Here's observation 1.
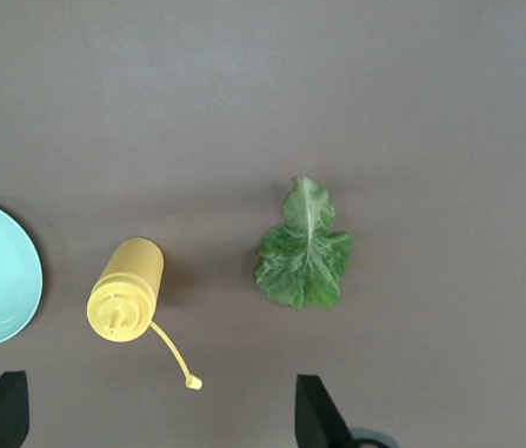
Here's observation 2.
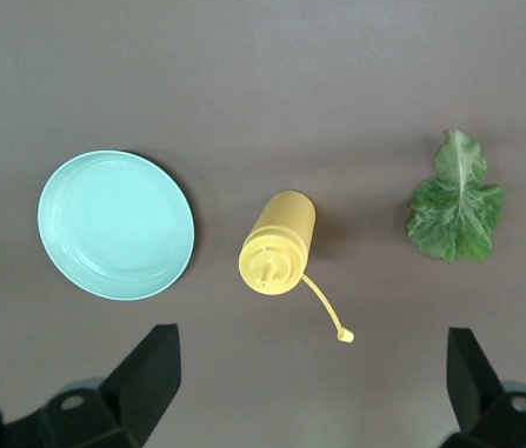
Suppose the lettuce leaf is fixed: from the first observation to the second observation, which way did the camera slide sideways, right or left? Left.
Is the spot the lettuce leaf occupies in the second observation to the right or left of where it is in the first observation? Right.
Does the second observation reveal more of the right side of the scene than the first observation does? No.
